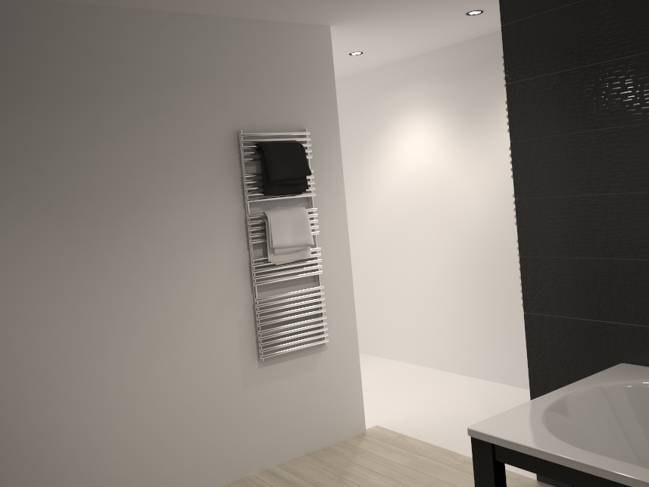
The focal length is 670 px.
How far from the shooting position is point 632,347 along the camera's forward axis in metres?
2.90

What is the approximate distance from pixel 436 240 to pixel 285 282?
6.14 feet

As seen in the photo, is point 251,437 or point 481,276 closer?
point 251,437

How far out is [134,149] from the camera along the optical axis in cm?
333

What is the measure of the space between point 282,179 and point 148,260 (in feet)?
2.81

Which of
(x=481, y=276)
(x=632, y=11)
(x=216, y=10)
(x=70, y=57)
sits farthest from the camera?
(x=481, y=276)

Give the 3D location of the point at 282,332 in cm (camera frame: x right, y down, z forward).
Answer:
(-24, 50, 383)

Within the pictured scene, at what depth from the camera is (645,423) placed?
2.64 meters

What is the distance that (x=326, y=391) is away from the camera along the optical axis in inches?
160

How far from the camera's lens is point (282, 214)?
3776mm

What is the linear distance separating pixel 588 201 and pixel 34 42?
260cm

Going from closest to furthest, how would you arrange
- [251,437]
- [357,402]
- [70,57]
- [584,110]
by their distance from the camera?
[584,110], [70,57], [251,437], [357,402]

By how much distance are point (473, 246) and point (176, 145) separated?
2538 millimetres

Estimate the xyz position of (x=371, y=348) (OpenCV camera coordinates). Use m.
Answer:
(0.43, 0.95, 6.17)

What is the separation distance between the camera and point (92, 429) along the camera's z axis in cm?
322

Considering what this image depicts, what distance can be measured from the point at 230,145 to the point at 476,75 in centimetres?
212

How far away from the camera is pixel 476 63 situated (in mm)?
4830

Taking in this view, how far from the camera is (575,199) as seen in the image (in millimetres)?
3022

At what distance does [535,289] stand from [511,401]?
5.32ft

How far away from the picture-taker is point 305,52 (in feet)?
13.0

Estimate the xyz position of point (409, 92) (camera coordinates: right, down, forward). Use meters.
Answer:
(0.69, -1.22, 5.40)

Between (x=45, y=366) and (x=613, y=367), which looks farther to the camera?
(x=45, y=366)

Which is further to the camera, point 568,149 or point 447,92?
point 447,92
